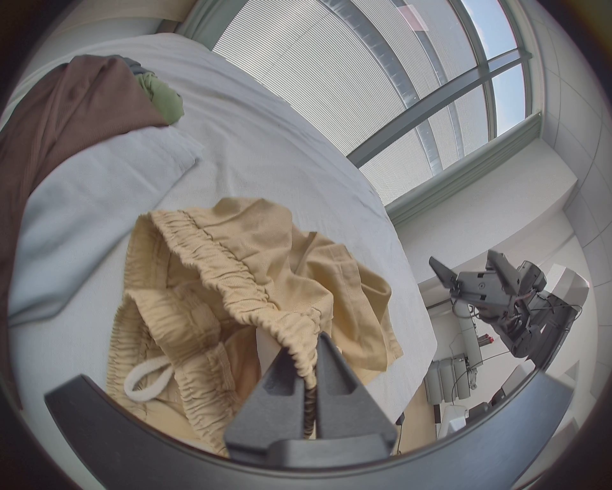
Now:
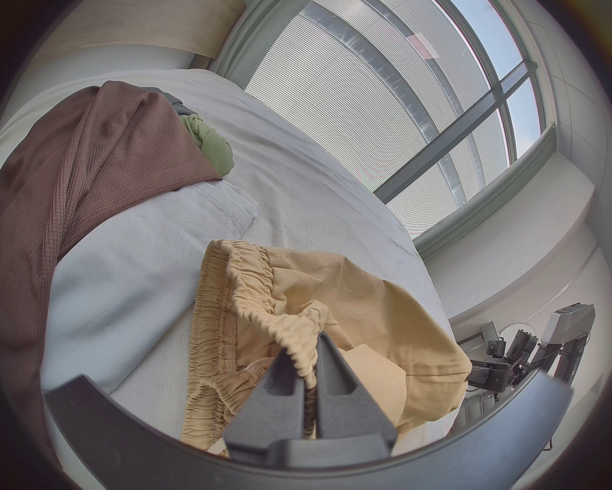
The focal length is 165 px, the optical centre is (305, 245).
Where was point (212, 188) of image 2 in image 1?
[157, 131]
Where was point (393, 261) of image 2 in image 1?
[357, 217]
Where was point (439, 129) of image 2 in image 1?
[417, 97]
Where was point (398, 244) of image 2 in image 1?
[365, 204]
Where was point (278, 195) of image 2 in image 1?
[229, 142]
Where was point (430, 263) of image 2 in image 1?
[401, 229]
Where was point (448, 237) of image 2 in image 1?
[420, 204]
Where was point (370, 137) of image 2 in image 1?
[344, 99]
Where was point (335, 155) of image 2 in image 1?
[307, 116]
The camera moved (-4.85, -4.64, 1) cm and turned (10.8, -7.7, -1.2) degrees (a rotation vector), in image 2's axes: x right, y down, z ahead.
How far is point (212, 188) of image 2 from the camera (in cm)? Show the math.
Match in image 1: (157, 131)
Lens distortion: too large to triangulate
Depth ≈ 16.5 cm
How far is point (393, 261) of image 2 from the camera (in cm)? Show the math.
Match in image 1: (357, 217)
Lens distortion: too large to triangulate
Depth ≈ 53.5 cm
